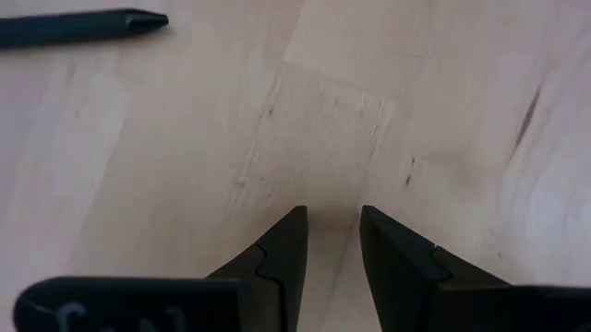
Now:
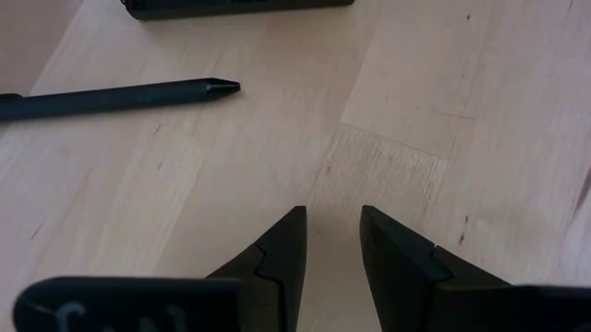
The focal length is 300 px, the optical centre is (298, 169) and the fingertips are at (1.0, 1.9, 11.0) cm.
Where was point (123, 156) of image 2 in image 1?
[31, 103]
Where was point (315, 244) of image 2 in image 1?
[258, 193]
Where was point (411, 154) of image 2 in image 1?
[358, 95]
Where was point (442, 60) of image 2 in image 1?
out of view
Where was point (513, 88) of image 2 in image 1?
[463, 25]
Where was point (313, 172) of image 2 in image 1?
[254, 117]
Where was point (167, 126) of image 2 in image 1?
[83, 67]
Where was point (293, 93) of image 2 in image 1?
[230, 29]
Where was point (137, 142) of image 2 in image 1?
[47, 86]
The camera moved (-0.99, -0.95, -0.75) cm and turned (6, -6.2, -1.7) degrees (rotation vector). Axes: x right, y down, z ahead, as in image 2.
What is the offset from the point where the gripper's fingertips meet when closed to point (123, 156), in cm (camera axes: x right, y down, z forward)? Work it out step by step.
Same point in image 1: (31, 103)
Lens distortion: small
With the camera's turn undone = (31, 103) rotated by (-6, 6.2, 1.7) degrees = (90, 133)
Disparity in x = 90 - 123 = -33 px
Pixels from centre = 90 - 298 = -208 px
Depth = (focal length * move right - pixels from centre * move ahead) / disparity = (300 * (-0.99) - (-208) * (-0.75)) / (-33) = (-297 - 156) / (-33) = -453 / (-33) = 13.7 cm
Right of the camera = (x - centre x) * depth / focal length = (123 - 298) * 13.7 / 300 = -8.0 cm
Down from the camera = (y - centre y) * depth / focal length = (156 - 169) * 13.7 / 300 = -0.6 cm
From the fingertips = (right, down, depth) - fingertips = (-8.0, -0.6, 13.7) - (1.0, 1.9, 11.0) = (-9.0, -2.5, 2.7) cm
Is that point where the fingertips would close? no
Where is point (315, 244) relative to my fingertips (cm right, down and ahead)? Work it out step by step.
Same point in image 1: (258, 193)
Lens distortion: small
With the camera's turn undone = (258, 193) rotated by (-6, 6.2, 1.7) degrees = (289, 224)
Disparity in x = 289 - 315 = -26 px
Pixels from centre = 289 - 298 = -9 px
Depth = (focal length * move right - pixels from centre * move ahead) / disparity = (300 * (-0.99) - (-9) * (-0.75)) / (-26) = (-297 - 6.75) / (-26) = -303.75 / (-26) = 11.7 cm
Right of the camera = (x - centre x) * depth / focal length = (315 - 298) * 11.7 / 300 = 0.7 cm
Down from the camera = (y - centre y) * depth / focal length = (244 - 169) * 11.7 / 300 = 2.9 cm
From the fingertips = (right, down, depth) - fingertips = (0.7, 2.9, 11.7) - (1.0, 1.9, 11.0) = (-0.3, 1.0, 0.7) cm
Is that point where the fingertips would close? maybe
